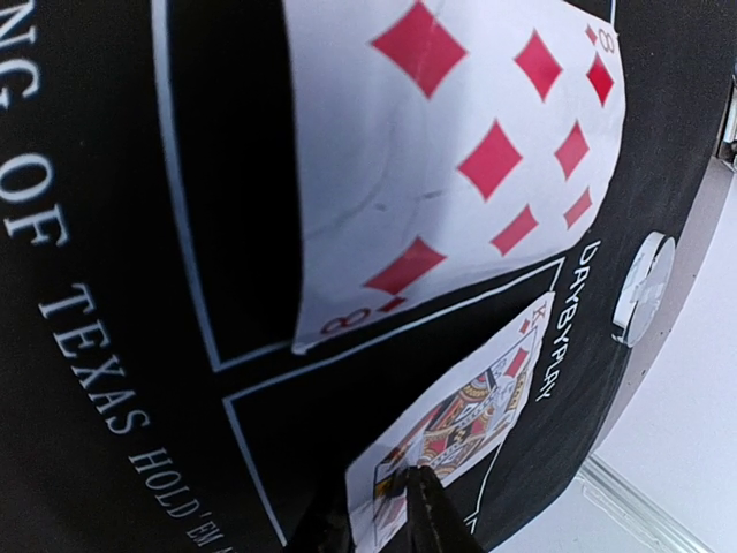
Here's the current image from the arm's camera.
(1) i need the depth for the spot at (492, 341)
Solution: Somewhere near 3.8 in.
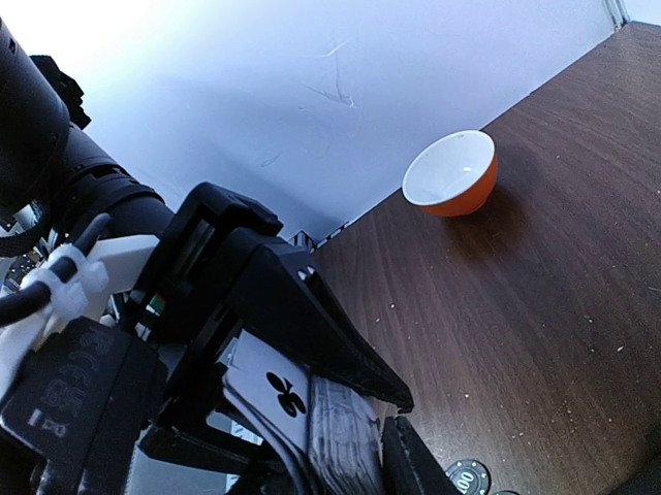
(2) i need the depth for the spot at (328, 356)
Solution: Somewhere near 3.9 in.
